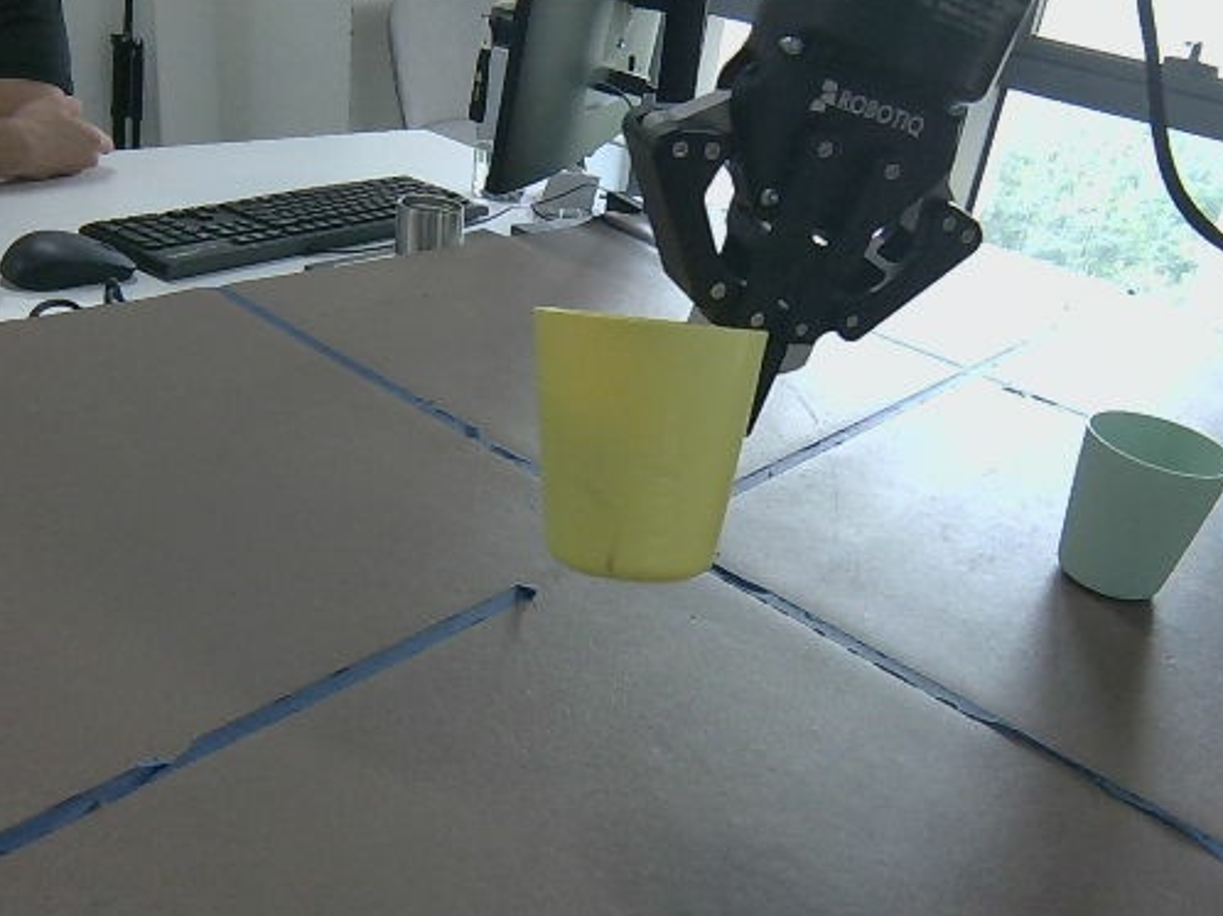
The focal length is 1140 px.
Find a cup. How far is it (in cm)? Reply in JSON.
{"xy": [1150, 477], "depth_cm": 56.1}
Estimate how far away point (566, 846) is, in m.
0.397
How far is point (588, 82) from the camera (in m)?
1.083
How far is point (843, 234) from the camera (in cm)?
35.6
